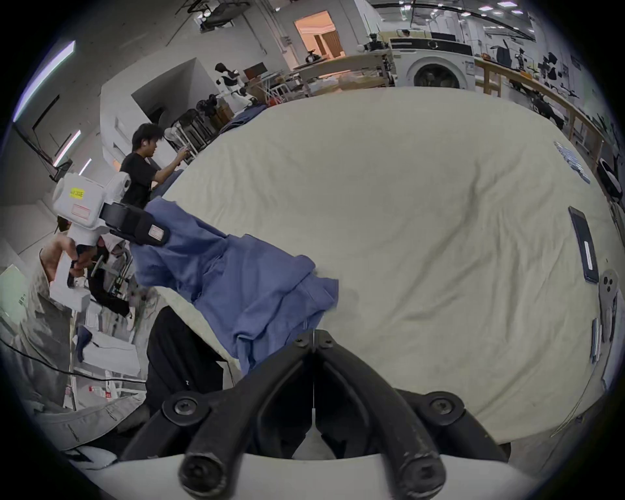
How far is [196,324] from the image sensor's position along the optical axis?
0.966 feet

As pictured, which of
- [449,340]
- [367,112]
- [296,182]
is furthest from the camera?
[367,112]

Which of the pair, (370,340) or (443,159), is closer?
(370,340)

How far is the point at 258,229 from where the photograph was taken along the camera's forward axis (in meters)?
0.357

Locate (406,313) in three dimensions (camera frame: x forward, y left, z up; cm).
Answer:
(19.9, -11.4, -7.7)

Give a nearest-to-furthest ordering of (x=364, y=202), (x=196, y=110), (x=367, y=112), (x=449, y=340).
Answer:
(x=449, y=340) < (x=364, y=202) < (x=367, y=112) < (x=196, y=110)

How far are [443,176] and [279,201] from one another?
0.332 meters

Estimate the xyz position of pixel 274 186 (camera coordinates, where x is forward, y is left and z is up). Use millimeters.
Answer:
(413, 89, 150)

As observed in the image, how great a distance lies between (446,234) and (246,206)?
40.5 cm

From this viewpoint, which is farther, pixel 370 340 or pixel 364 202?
pixel 364 202

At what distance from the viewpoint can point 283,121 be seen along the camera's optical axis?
2.198 feet

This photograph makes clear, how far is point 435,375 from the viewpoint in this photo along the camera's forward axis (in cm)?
15.0

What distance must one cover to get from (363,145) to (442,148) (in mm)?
188

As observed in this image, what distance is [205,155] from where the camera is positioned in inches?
31.99

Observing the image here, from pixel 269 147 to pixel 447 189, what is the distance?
53.1cm

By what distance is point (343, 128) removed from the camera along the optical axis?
1.521ft

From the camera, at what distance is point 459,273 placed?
0.191m

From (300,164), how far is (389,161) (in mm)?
212

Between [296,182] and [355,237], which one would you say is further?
[296,182]

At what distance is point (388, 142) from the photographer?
1.199 ft

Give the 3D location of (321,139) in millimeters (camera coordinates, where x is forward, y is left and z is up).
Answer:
(462, -26, 313)

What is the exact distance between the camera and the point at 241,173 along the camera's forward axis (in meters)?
0.518

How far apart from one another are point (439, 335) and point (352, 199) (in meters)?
0.251
